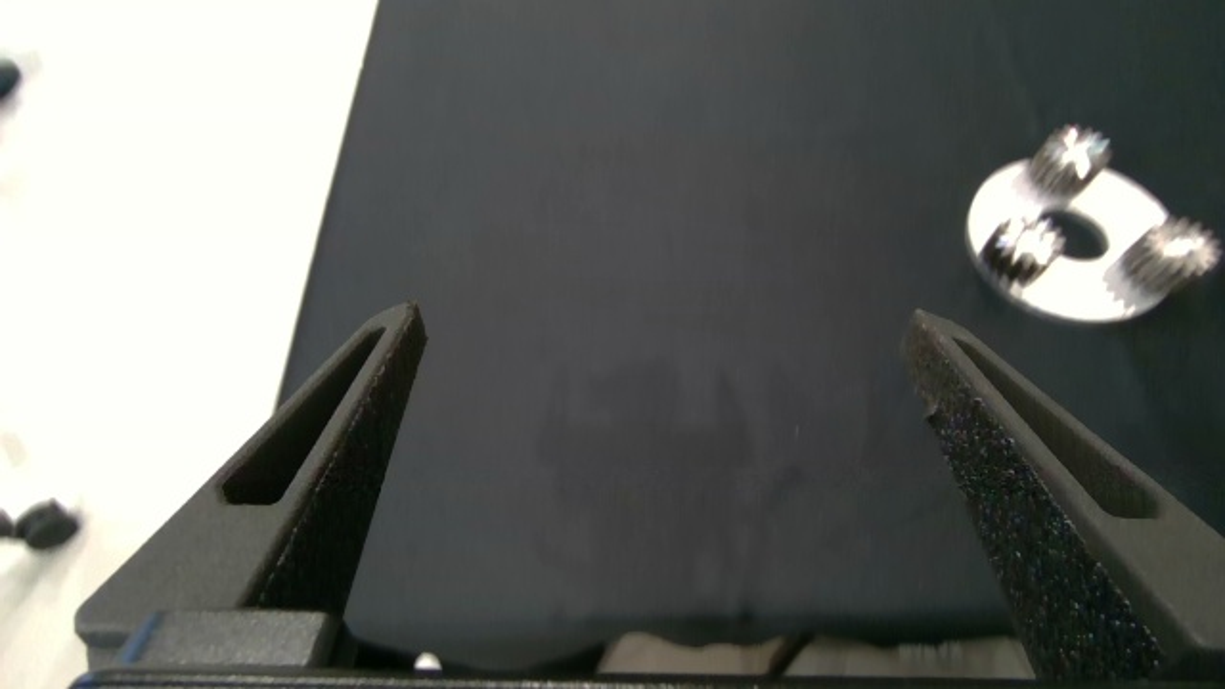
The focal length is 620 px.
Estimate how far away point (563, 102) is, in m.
0.561
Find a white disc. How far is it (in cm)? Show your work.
Location: (1072, 268)
Edges: (1002, 169), (1152, 305)
Size in the image = √((1152 − 1002)² + (305 − 169)²) = 202 px
Physical size ≈ 14.3 cm
Depth = focal length × physical size ÷ size in the image = 620 × 14.3 ÷ 202 = 43.9 cm
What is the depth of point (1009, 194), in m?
0.479
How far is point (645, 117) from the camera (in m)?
0.546
